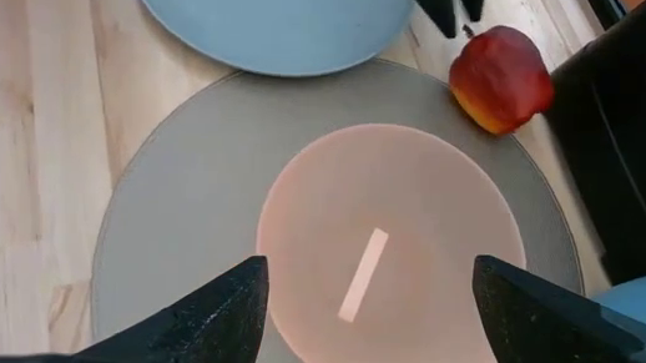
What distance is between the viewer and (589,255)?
354 mm

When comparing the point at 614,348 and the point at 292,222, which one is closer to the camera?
the point at 614,348

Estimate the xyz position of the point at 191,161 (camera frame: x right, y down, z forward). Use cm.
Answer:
(-10.0, -1.5, 31.2)

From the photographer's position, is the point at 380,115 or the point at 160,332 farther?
the point at 380,115

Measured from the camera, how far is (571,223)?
362mm

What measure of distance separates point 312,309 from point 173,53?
0.788 feet

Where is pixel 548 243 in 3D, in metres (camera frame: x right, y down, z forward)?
(0.200, 0.055, 0.348)

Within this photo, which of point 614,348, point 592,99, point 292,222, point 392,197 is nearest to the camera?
point 614,348

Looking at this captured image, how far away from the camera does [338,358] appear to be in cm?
23.4

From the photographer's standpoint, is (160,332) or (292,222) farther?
(292,222)

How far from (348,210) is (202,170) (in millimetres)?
115

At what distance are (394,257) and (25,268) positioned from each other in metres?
0.253

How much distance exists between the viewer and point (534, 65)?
1.065 feet

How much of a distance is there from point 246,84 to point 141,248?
0.513ft

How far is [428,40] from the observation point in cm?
40.5

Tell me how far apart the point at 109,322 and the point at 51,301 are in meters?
0.039

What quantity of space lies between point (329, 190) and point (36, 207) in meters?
0.203

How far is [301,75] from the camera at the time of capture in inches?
13.61

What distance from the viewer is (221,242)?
11.57 inches

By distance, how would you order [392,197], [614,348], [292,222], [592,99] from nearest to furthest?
1. [614,348]
2. [292,222]
3. [392,197]
4. [592,99]

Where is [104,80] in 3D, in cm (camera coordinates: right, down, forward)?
(-17.2, -7.9, 32.7)

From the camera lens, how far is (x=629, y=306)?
0.944 feet

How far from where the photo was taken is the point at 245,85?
346 mm
